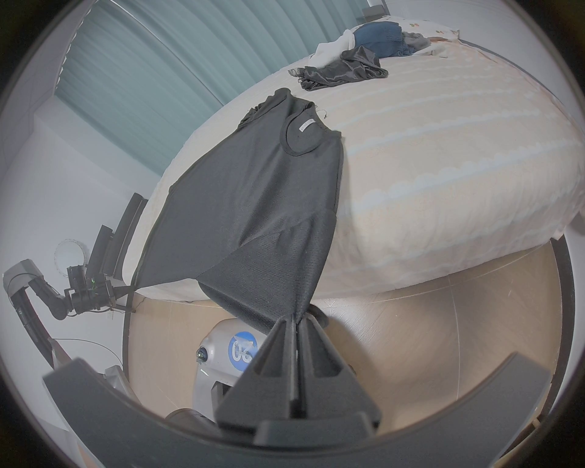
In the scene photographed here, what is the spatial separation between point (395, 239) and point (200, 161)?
55.5cm

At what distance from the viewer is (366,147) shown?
16.8 cm

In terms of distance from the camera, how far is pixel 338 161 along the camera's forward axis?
17.1cm

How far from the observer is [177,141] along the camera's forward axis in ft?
5.202

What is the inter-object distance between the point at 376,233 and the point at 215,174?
13.86 inches

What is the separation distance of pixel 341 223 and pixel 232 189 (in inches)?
7.89

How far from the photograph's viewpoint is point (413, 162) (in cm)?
13.3

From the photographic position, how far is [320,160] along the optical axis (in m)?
0.185

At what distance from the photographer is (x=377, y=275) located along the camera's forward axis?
18.0 cm

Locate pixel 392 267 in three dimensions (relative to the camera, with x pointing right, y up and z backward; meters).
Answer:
(0.116, -0.039, -0.163)

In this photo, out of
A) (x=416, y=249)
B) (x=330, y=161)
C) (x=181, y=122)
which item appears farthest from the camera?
(x=181, y=122)

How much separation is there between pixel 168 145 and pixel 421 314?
2.790 metres

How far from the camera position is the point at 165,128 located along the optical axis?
1380mm

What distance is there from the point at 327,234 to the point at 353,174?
0.082 meters

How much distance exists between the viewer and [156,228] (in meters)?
0.414

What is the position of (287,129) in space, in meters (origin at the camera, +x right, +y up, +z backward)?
(-0.010, 0.189, -0.256)

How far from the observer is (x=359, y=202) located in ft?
0.481

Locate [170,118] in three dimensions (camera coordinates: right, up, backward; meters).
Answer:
(-1.423, 1.354, -1.295)

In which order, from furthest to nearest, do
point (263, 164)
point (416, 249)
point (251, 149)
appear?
point (251, 149)
point (263, 164)
point (416, 249)

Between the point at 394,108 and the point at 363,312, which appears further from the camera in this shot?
the point at 363,312

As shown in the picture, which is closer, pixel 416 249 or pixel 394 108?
pixel 416 249

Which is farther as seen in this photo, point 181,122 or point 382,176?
point 181,122

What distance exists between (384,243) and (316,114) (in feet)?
0.849
